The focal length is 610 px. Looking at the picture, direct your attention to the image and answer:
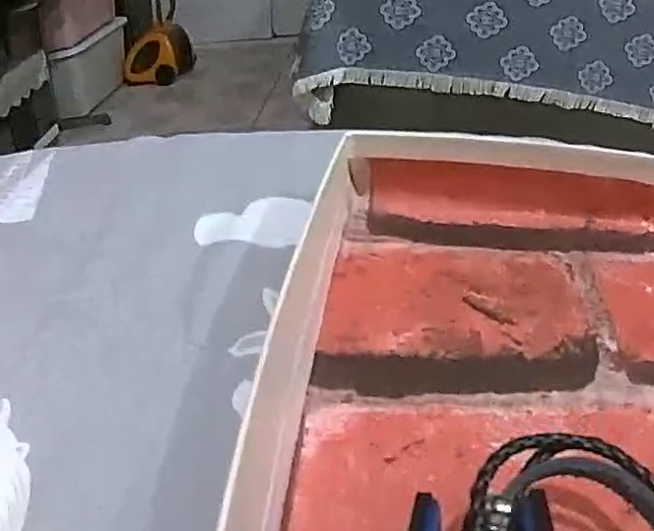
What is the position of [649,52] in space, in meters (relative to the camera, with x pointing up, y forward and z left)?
(0.507, 1.169, -0.689)

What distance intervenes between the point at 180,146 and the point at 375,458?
22.9 centimetres

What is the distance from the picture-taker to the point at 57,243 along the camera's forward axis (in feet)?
0.847

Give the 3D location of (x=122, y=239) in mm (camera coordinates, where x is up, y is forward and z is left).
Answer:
(13, 256, 90)

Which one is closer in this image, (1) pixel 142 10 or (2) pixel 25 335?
(2) pixel 25 335

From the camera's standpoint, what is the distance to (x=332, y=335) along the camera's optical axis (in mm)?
199

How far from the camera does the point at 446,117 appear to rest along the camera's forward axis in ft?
4.320

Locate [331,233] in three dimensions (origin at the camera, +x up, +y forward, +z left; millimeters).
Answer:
(12, 224, -1)

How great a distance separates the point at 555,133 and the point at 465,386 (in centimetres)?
127.5

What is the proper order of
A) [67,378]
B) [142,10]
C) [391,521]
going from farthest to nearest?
[142,10]
[67,378]
[391,521]

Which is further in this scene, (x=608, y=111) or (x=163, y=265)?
(x=608, y=111)

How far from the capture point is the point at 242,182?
0.952ft

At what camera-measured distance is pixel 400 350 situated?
19.1 cm

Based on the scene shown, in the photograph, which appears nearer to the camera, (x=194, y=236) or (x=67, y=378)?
(x=67, y=378)

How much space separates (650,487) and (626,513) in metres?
0.023

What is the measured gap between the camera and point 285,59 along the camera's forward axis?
2.951 meters

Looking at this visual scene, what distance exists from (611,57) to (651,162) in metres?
1.145

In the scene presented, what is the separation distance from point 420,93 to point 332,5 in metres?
0.275

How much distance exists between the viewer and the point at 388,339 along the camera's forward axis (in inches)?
7.74

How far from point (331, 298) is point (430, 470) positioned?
0.260 ft

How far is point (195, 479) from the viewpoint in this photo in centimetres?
15.9

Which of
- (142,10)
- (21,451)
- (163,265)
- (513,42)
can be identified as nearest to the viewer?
(21,451)

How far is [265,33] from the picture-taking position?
10.583ft
